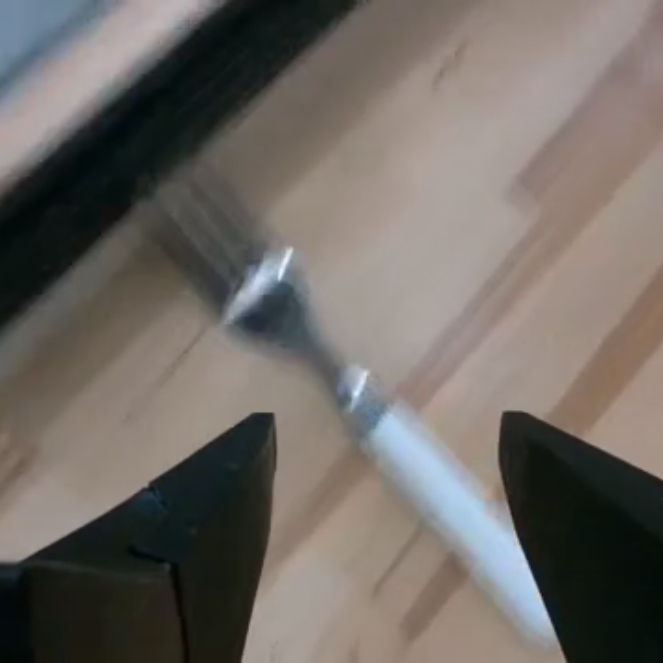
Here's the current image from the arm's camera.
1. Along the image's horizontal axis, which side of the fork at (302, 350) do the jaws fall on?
Right.
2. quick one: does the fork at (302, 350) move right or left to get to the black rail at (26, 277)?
Left.
